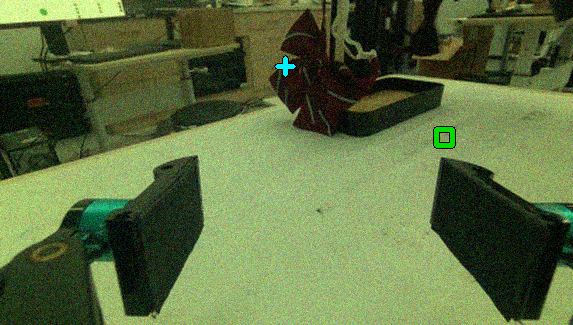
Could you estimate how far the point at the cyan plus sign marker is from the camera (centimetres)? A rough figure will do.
approx. 39 centimeters
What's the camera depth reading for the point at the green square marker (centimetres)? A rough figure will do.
approx. 34 centimeters
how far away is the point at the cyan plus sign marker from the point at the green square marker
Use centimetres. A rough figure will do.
approx. 21 centimeters
